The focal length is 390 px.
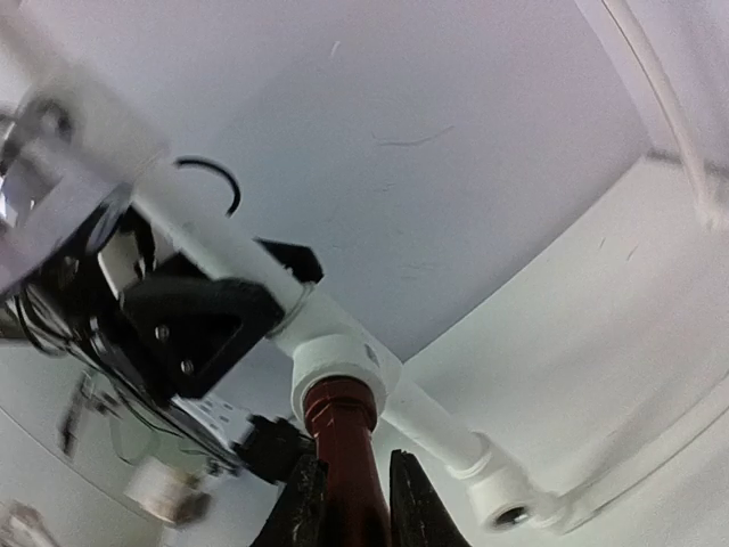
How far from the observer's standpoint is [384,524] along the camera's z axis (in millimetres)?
76

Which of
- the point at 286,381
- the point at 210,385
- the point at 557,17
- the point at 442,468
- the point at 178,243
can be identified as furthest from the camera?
the point at 286,381

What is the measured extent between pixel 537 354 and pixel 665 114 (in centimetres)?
44.9

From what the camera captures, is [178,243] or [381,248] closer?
[178,243]

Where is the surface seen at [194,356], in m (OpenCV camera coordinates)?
(-0.076, 0.039, 0.172)

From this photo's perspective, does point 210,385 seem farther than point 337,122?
No

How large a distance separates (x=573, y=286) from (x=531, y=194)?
0.568 ft

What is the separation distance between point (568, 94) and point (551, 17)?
0.432ft

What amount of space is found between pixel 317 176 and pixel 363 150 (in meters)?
0.08

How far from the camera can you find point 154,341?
6.63 inches

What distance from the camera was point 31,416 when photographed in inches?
46.23

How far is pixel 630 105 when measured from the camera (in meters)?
0.53

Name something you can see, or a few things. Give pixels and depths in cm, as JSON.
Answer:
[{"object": "brown stem", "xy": [342, 439], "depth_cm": 11.1}, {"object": "tee", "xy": [337, 367], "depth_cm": 14.2}]

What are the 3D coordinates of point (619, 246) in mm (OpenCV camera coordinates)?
(377, -39, 476)

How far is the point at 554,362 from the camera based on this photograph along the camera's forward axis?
436mm

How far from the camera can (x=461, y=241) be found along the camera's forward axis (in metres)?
0.61

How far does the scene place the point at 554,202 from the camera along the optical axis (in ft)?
1.94

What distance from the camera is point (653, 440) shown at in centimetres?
26.9
